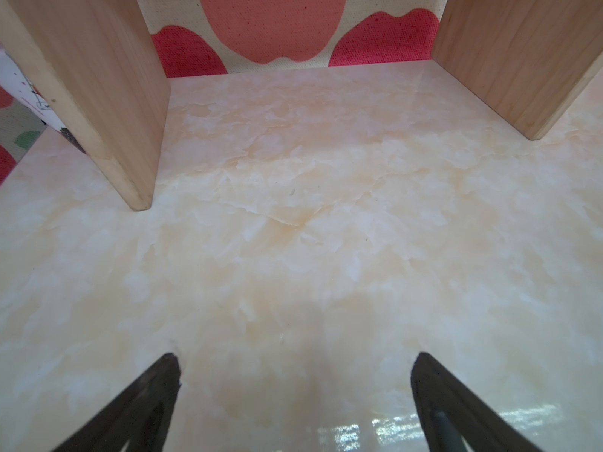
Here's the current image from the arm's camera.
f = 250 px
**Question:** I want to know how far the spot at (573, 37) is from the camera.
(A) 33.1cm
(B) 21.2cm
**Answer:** (B)

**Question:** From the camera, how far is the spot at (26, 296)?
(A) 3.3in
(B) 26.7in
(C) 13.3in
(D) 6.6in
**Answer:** (D)

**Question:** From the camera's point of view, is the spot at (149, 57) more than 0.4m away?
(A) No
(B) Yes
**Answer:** (A)

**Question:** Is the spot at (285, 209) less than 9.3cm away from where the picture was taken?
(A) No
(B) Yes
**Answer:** (A)

